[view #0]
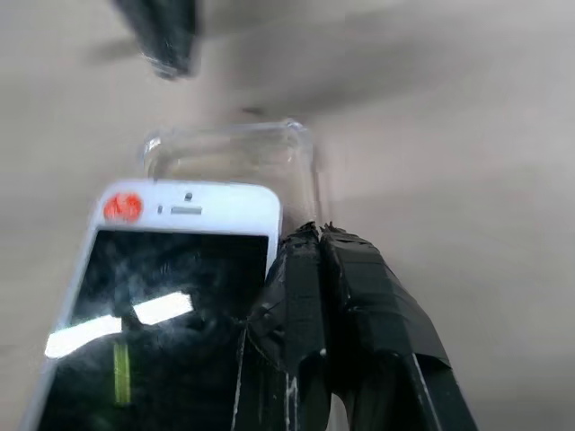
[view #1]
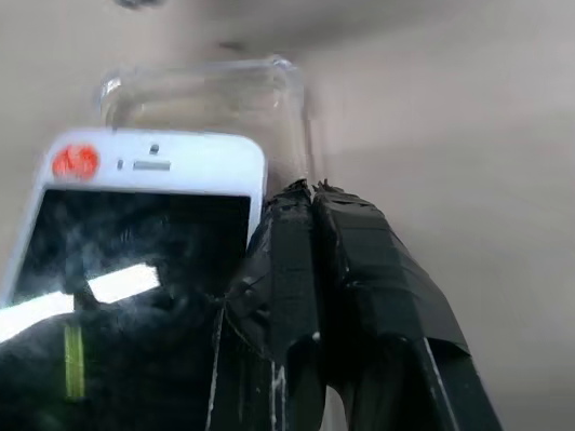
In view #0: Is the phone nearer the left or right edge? Left
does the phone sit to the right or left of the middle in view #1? Left
